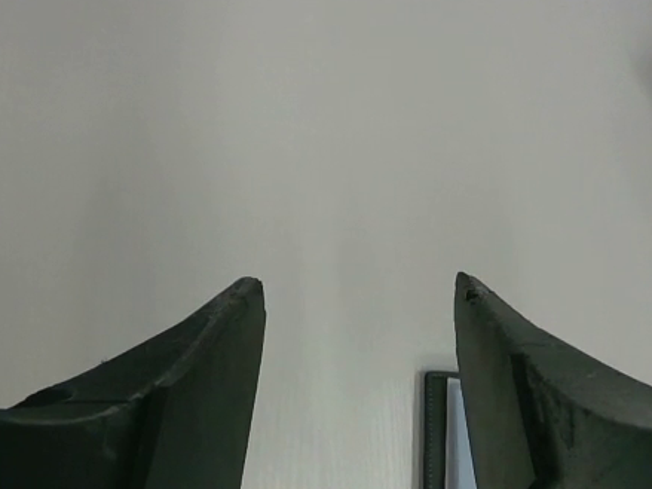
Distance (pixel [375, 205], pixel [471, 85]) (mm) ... 135
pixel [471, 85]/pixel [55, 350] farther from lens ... pixel [471, 85]
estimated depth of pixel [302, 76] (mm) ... 412
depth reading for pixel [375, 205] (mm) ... 399
